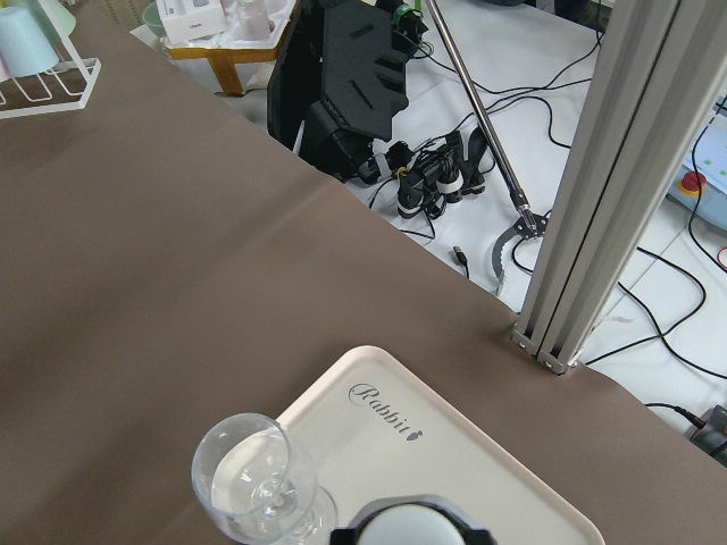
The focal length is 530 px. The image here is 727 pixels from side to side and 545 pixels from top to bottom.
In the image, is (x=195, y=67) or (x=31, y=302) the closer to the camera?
(x=31, y=302)

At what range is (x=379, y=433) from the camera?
526 millimetres

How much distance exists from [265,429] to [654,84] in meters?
0.31

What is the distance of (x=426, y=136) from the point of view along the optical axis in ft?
3.04

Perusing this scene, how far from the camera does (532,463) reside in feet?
1.63

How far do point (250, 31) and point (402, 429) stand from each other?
77.7cm

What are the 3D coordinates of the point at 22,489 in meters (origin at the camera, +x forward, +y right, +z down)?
(0.526, -0.345, 0.221)

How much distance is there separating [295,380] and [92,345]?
0.25m

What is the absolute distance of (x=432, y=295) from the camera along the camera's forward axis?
61.3cm

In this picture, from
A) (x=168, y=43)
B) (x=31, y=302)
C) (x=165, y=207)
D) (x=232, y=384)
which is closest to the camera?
(x=232, y=384)

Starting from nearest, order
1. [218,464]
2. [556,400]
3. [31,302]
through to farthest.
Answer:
1. [218,464]
2. [556,400]
3. [31,302]

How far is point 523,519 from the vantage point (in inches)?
18.49

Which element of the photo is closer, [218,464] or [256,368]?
[218,464]

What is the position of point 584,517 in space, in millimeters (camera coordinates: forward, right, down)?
(461, 193, 217)

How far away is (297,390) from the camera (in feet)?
1.84

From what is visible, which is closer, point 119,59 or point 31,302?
point 31,302

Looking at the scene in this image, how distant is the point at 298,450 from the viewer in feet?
1.13

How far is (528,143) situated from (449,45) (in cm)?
24.2

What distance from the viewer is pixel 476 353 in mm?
566

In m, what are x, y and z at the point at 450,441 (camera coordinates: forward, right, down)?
(0.515, 0.084, 0.167)

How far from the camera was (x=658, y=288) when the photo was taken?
717mm

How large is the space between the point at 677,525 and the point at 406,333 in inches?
11.96

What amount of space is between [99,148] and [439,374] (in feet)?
2.10
